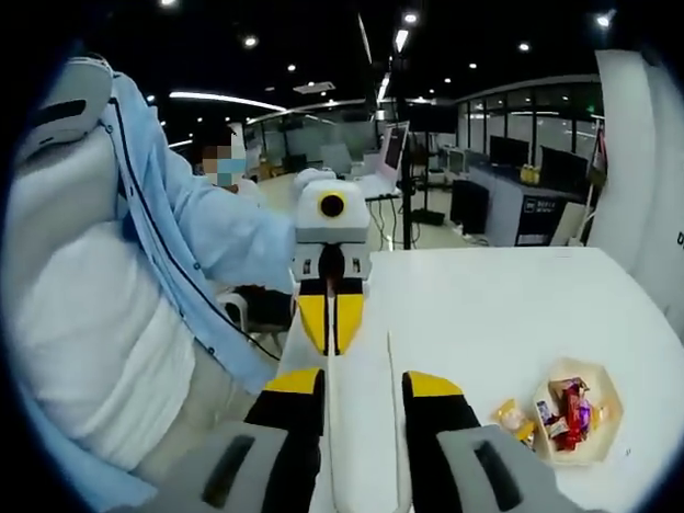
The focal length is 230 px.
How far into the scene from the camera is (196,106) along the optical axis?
3.324 metres

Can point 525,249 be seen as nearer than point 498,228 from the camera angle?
Yes

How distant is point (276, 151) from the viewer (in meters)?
5.126

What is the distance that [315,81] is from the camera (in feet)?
12.504

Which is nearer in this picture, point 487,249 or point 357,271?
point 357,271

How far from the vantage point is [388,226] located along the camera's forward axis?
2771mm

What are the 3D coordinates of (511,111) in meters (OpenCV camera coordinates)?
(3.285, -3.000, 2.995)

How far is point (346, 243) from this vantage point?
0.242 metres

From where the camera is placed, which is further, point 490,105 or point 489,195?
point 490,105

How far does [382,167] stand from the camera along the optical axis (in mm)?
937

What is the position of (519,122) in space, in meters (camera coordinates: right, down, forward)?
(3.319, -2.681, 2.901)

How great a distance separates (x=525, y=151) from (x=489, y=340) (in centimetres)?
292.0

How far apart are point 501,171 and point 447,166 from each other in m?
2.612

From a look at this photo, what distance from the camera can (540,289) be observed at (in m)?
0.419

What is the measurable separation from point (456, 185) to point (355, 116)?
3.393m

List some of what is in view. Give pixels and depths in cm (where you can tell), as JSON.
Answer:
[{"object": "counter", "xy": [509, 311], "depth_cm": 38.8}, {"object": "container", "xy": [607, 426]}]

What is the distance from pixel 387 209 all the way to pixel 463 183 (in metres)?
1.217

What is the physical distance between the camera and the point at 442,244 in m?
2.263
